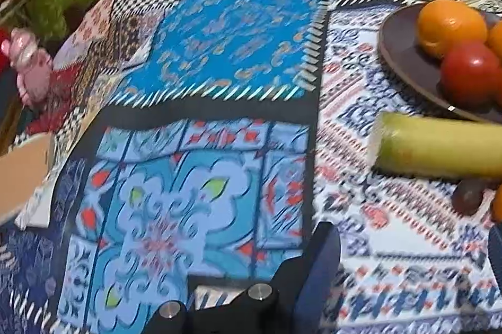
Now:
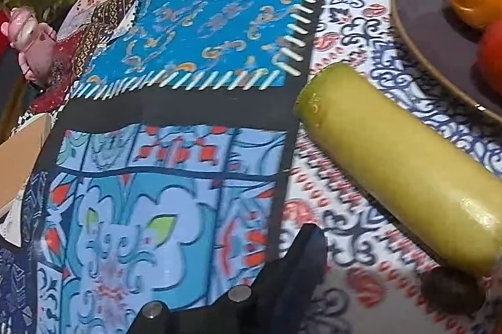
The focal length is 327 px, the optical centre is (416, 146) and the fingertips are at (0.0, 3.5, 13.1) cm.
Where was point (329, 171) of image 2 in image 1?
[343, 150]
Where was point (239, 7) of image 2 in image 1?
[261, 42]
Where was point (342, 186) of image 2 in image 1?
[353, 158]
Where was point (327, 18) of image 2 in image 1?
[331, 52]
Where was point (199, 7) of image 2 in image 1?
[225, 40]
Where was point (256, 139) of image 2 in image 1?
[288, 128]
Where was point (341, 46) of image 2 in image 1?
[343, 71]
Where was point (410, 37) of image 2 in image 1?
[395, 64]
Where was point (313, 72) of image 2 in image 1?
[324, 88]
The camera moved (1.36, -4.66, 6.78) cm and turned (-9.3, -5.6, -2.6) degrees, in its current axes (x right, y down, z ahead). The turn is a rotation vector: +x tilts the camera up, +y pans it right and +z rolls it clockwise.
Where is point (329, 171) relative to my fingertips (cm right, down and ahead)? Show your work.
Match in image 1: (343, 150)
Lens distortion: small
Without the rotation = (343, 150) rotated by (9.3, 5.6, 2.6) degrees = (376, 94)
Parallax in y = 94 - 171 = -77 px
Pixels from centre = 94 - 146 = -52 px
Depth = (focal length * move down - pixels from centre * move ahead) / parallax = (327 * (-4.66) - (-52) * 6.78) / (-77) = (-1523.82 - (-352.56)) / (-77) = -1171.26 / (-77) = 15.2 cm
Right of the camera ≈ -4.2 cm
Down from the camera ≈ 1.2 cm
Offset = (right, down, depth) - fingertips = (-4.2, 1.2, 15.2) - (0.0, 3.5, 13.1) = (-4.2, -2.3, 2.1) cm
Would closing now pinch that exact spot? no
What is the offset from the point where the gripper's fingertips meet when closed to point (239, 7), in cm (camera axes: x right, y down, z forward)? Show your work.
Match in image 1: (261, 42)
Lens distortion: too large to triangulate
Estimated depth ≈ 19.1 cm
Right of the camera ≈ -12.5 cm
Down from the camera ≈ -9.8 cm
Offset = (right, down, depth) - fingertips = (-12.5, -9.8, 19.1) - (0.0, 3.5, 13.1) = (-12.5, -13.3, 6.0) cm
Would closing now pinch that exact spot? no
